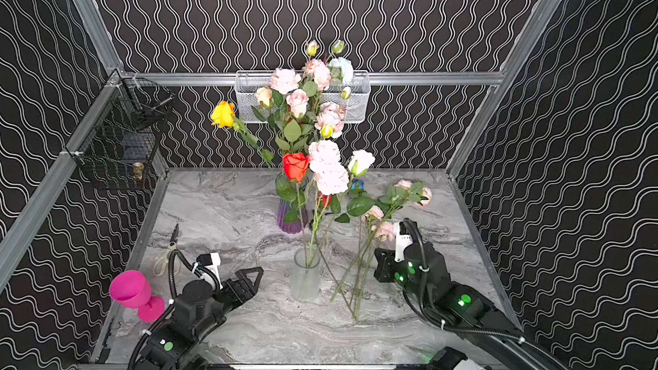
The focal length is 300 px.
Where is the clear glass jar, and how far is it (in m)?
(306, 270), 0.815 m
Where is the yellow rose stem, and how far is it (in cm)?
(222, 112), 77.7 cm
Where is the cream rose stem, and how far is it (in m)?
(264, 95), 0.810 m
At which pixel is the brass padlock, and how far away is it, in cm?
(138, 166), 82.9 cm
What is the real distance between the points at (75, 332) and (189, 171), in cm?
65.4
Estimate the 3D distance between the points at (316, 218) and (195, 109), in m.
0.630
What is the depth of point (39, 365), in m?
0.655
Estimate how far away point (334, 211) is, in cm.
70.9
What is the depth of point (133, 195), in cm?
105.1
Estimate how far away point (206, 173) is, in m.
1.207
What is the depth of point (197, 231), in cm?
104.6
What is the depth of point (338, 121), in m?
0.762
